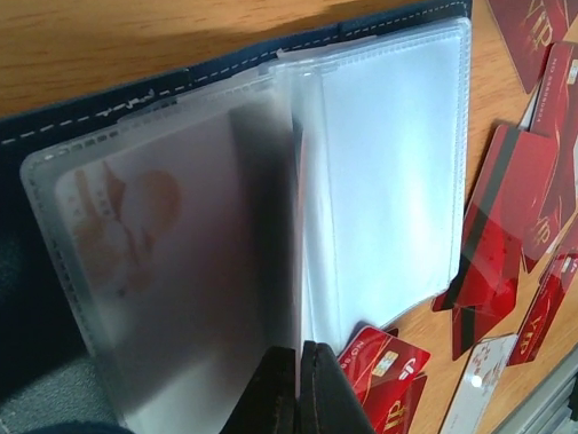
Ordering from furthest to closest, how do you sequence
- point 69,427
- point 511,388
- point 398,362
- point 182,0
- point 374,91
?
point 511,388, point 398,362, point 374,91, point 182,0, point 69,427

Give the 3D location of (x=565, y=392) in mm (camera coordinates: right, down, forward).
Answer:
(263, 166, 420)

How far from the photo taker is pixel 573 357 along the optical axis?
39.9 cm

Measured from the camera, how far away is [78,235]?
76 millimetres

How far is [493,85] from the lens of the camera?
0.168 m

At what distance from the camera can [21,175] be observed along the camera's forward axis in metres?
0.070

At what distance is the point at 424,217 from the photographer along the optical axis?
146 millimetres

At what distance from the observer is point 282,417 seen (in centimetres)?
6.9

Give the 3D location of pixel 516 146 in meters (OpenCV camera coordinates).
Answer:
(0.097, -0.030, 0.189)

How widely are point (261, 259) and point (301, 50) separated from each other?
50 millimetres

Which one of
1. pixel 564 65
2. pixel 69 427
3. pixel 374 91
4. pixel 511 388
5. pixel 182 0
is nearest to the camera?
pixel 69 427

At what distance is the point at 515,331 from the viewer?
278 millimetres

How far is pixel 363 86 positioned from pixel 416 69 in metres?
0.020

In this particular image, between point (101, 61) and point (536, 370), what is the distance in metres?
0.371

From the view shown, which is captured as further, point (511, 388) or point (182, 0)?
point (511, 388)

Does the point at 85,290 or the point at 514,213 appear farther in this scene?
the point at 514,213

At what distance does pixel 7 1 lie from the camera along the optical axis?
0.236 ft

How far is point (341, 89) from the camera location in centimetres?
10.8

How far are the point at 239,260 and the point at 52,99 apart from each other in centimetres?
5.0

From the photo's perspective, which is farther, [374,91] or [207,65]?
[374,91]

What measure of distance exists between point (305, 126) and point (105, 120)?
45 mm

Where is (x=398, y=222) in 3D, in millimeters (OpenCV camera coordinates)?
(34, 2, 139)

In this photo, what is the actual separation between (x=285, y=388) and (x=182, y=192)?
0.040m
